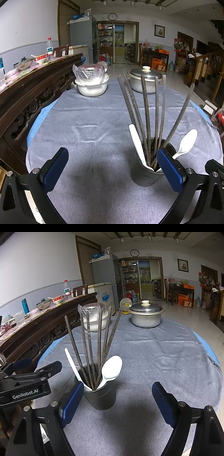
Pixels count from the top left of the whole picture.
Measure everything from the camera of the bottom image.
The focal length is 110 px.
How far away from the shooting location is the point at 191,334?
459mm

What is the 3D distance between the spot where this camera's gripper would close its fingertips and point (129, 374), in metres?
0.211

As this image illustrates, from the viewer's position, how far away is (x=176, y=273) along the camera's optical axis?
3062 mm

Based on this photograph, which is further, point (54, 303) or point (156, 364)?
point (54, 303)

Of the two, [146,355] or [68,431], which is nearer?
[68,431]

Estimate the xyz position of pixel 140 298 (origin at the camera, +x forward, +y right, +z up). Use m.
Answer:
(4.269, 1.222, 2.008)

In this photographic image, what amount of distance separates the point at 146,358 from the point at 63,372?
324 mm

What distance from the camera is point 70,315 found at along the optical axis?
729 millimetres

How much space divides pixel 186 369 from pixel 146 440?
26.7 cm

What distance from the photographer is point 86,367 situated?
243 millimetres

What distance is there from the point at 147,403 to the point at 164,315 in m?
2.759

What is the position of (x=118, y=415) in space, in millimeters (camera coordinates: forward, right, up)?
(219, 14, -175)

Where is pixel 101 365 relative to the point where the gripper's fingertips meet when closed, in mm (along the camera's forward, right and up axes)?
(106, -30, 1)

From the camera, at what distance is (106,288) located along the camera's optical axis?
2.185m

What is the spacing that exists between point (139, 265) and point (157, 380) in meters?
5.253

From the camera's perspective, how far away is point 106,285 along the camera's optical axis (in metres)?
2.177

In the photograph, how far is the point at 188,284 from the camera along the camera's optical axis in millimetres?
3050

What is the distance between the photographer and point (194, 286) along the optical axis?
2.946 m

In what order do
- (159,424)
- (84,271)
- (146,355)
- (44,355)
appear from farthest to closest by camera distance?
(84,271), (44,355), (146,355), (159,424)

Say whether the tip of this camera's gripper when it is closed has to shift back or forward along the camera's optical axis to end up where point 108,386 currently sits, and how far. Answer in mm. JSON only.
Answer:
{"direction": "forward", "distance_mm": 78}

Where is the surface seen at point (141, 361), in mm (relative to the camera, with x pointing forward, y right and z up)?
(366, 105, -60)

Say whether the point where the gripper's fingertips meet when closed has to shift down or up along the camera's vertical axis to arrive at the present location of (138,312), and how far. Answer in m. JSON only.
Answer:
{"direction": "up", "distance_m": 0.216}

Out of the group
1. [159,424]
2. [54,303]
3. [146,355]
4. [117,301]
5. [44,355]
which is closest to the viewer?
[159,424]

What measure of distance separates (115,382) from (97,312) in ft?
1.321

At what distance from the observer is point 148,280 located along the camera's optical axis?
13.646 ft

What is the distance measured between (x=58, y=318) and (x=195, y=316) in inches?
134.25
